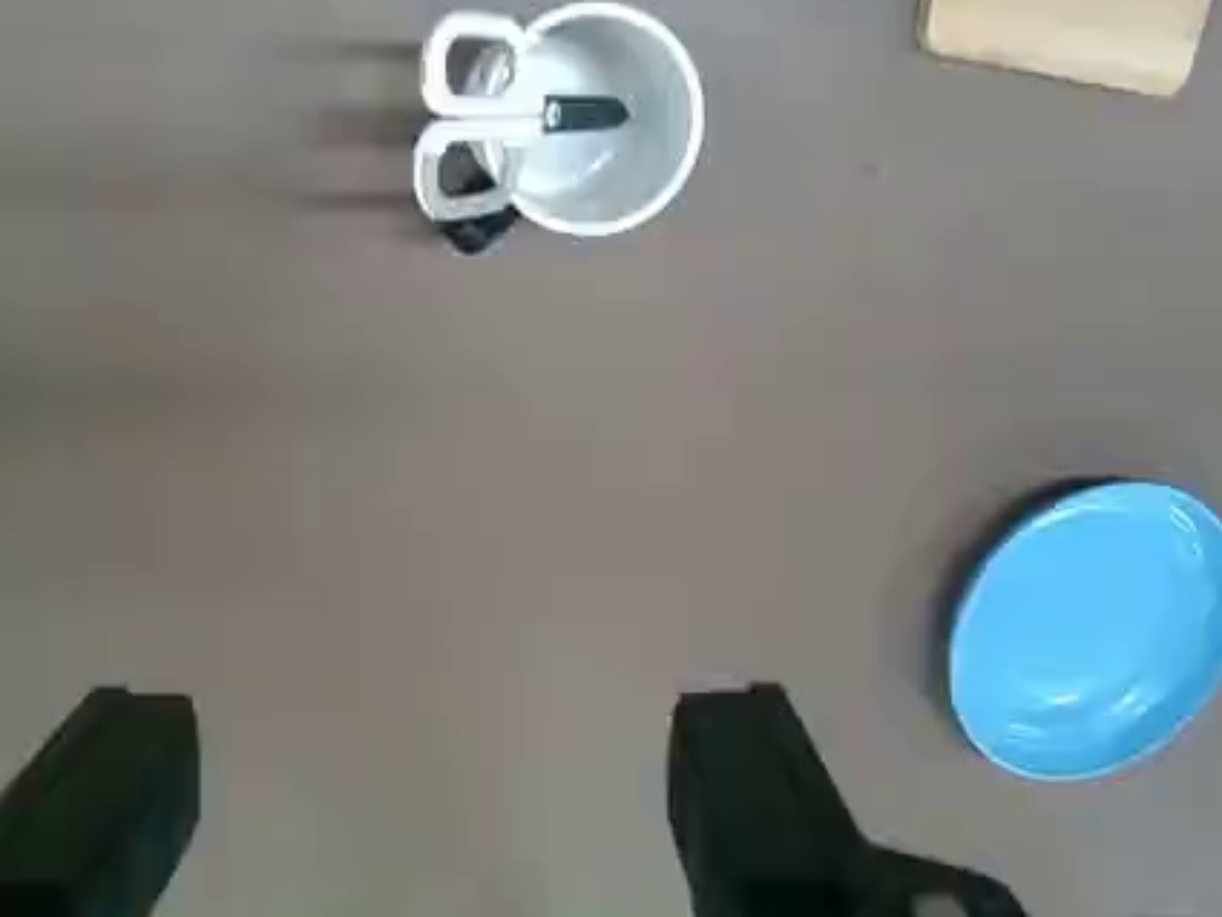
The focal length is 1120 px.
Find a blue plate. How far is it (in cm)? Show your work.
Position in the image: (1099, 622)
Opposite edges: (978, 748), (1212, 514)
Apparent size = √((1212 − 978)² + (748 − 514)²) = 331 px
Real size ≈ 19.8 cm
Distance from the camera = focal length × real size ÷ apparent size = 1120 × 19.8 ÷ 331 = 67.0 cm
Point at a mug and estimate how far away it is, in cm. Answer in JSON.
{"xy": [596, 176], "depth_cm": 53.5}
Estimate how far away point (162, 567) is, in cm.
57.1
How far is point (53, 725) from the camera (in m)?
0.580
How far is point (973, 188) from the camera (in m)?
0.598
